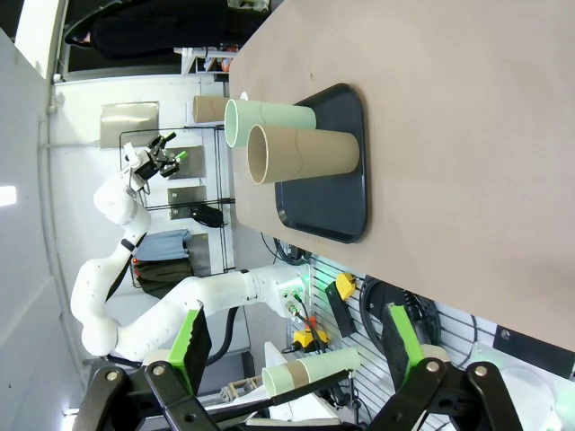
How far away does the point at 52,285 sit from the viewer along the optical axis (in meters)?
3.384

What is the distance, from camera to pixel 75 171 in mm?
3605

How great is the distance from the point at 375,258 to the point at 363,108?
0.232 m

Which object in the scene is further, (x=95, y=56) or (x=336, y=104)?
(x=95, y=56)

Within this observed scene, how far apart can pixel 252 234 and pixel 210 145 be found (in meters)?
1.435

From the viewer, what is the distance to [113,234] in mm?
3943

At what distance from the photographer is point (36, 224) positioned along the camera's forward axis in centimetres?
311.5

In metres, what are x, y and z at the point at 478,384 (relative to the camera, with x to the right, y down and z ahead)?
(0.060, 0.051, 0.082)

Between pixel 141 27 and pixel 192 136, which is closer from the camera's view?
pixel 141 27

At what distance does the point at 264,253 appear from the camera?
11.235ft

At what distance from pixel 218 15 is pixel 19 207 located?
2.815 meters

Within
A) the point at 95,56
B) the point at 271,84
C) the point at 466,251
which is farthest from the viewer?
the point at 95,56

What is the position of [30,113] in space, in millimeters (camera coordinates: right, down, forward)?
(-3008, -1285, 2750)

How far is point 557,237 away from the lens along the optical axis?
23.0 centimetres

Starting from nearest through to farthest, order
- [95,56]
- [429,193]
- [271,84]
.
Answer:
[429,193]
[271,84]
[95,56]

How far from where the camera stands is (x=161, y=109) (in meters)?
3.902

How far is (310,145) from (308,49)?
0.283m

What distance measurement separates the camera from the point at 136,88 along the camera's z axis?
3.732 meters

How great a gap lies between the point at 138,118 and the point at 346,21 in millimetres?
4062

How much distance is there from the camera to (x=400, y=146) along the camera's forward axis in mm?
413

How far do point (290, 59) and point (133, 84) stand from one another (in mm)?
3986

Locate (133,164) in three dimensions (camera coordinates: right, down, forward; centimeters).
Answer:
(-47.4, -18.0, 89.3)

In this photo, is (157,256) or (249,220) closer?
(249,220)
